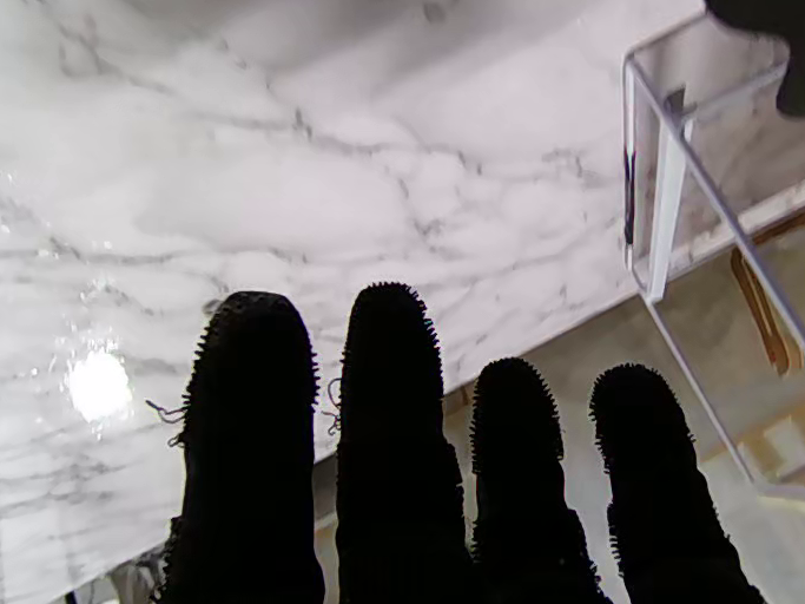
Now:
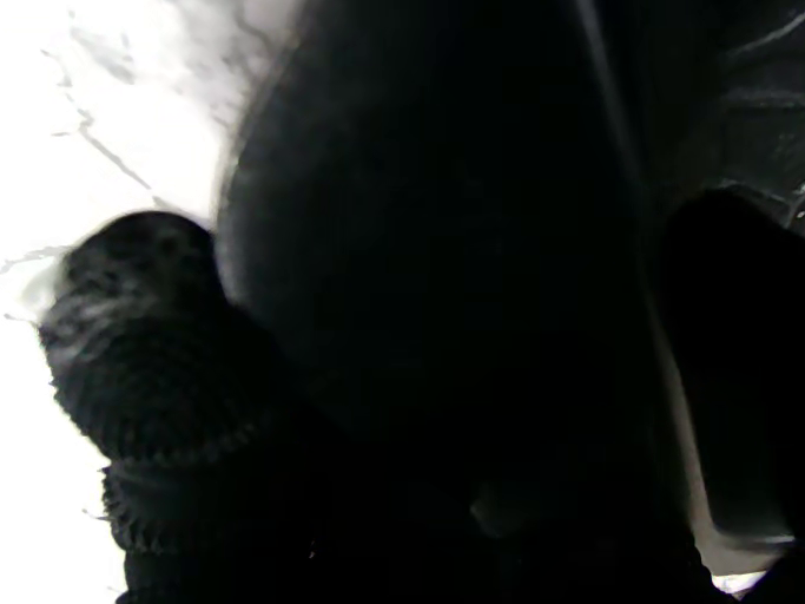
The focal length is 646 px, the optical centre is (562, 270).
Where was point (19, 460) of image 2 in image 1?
[163, 99]
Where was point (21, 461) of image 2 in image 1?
[166, 100]
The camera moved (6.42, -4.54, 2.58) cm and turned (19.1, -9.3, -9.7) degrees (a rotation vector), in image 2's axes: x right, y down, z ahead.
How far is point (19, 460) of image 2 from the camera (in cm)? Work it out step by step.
In image 1: (163, 99)
Lens distortion: small
Without the rotation = (163, 99) rotated by (-19.1, 9.3, 9.7) degrees = (322, 273)
Parallax in x = 322 − 19 = 303 px
Pixels from centre = 322 − 562 = -240 px
Depth = (focal length × move right − pixels from centre × move ahead) ÷ parallax = (646 × 6.42 − (-240) × 2.58) ÷ 303 = (4147.32 − (-619.2)) ÷ 303 = 4766.52 ÷ 303 = 15.7 cm
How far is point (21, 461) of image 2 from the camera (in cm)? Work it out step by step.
In image 1: (166, 100)
Lens distortion: small
Without the rotation = (166, 100) rotated by (-19.1, 9.3, 9.7) degrees = (324, 275)
Parallax in x = 324 − 21 = 303 px
Pixels from centre = 324 − 562 = -238 px
Depth = (focal length × move right − pixels from centre × move ahead) ÷ parallax = (646 × 6.42 − (-238) × 2.58) ÷ 303 = (4147.32 − (-614.04)) ÷ 303 = 4761.36 ÷ 303 = 15.7 cm
